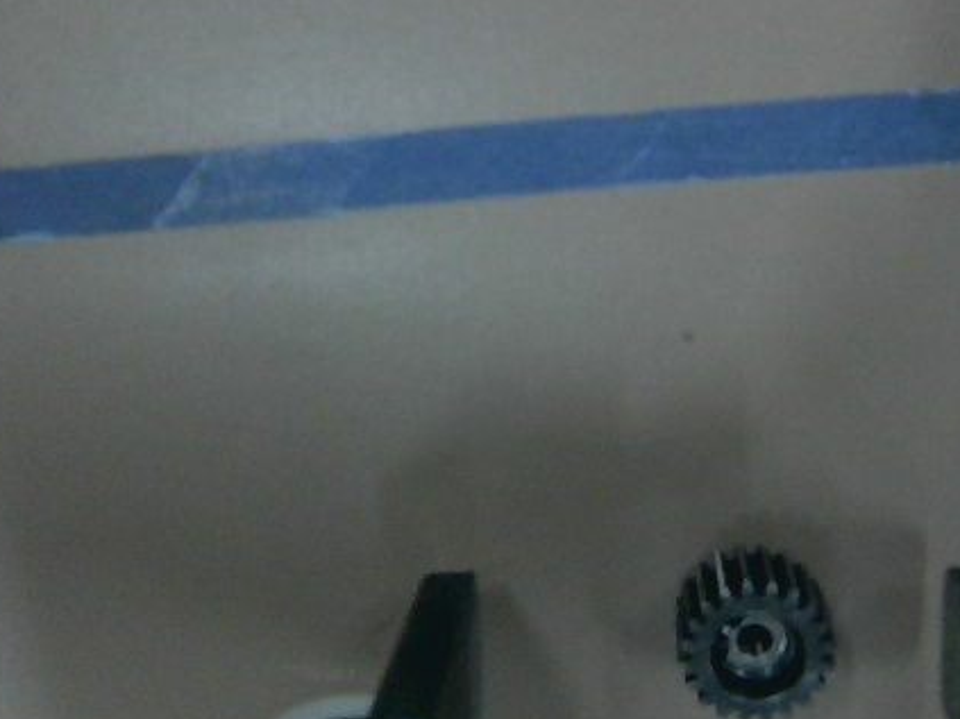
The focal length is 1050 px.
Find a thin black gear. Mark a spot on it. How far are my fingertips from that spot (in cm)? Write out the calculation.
Where the fingertips would meet: at (707, 615), depth: about 16.0 cm
Thin black gear: at (752, 629), depth: about 15.0 cm
Forward = object depth - fingertip depth = 15.0 - 16.0 = -1.0 cm
Right of the fingertips: about 0.6 cm
Down from the fingertips: about -0.1 cm
Straight-line distance = sqrt(forward^2 + right^2 + down^2) = sqrt((-1.0)^2 + 0.6^2 + (-0.1)^2) = 1.2 cm
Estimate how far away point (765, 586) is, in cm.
14.8
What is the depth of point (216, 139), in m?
0.142
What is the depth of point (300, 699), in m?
0.157
